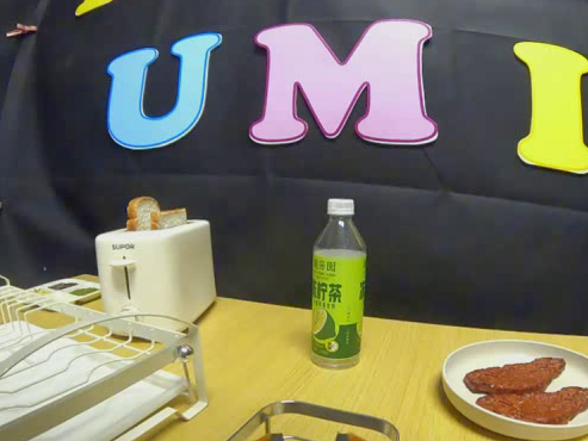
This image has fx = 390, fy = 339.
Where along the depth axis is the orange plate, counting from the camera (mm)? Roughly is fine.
I can't answer that: there isn't an orange plate in the photo.
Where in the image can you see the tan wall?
I can't tell, because I don't see any tan wall.
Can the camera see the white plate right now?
yes
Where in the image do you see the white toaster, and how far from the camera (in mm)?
(155, 269), 473 mm
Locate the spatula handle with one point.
This photo doesn't show any spatula handle.
